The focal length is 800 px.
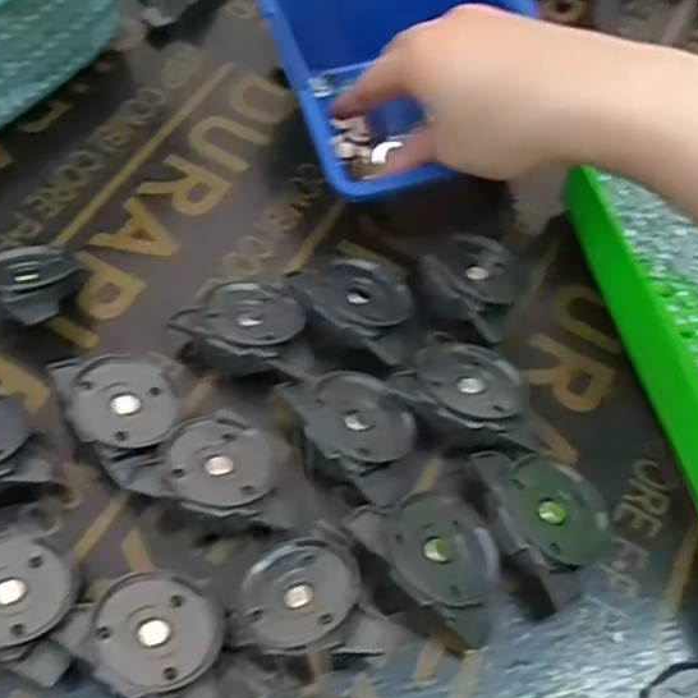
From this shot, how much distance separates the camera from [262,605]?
0.893 ft

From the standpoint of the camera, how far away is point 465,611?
0.276 m

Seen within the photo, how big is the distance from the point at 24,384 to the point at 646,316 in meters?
0.252

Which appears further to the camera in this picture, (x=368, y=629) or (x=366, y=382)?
(x=366, y=382)

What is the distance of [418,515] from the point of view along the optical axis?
0.289 m

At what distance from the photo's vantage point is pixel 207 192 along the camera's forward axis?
386 millimetres

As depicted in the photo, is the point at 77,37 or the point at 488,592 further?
the point at 77,37

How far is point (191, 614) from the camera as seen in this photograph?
0.270m

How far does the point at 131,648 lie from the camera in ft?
0.839

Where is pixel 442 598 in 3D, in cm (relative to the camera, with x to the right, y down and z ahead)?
(3.2, 8.5, 27.2)

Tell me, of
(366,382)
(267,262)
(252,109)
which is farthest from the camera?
(252,109)

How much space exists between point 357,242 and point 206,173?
0.083 meters

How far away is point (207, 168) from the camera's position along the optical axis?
1.279ft

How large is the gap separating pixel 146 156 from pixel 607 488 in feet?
0.865

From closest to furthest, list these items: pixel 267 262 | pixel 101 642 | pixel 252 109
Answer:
1. pixel 101 642
2. pixel 267 262
3. pixel 252 109

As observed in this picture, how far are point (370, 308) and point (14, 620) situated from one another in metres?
0.177

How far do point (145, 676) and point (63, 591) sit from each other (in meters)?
0.044

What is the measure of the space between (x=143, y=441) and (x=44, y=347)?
0.239 feet

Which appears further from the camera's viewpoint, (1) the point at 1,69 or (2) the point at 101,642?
(1) the point at 1,69

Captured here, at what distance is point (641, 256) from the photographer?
364mm

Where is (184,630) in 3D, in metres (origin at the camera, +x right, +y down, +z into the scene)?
(-0.055, 0.094, 0.265)

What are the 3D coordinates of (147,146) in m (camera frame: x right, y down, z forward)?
(-0.101, -0.102, 0.396)

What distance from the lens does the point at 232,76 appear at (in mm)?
421
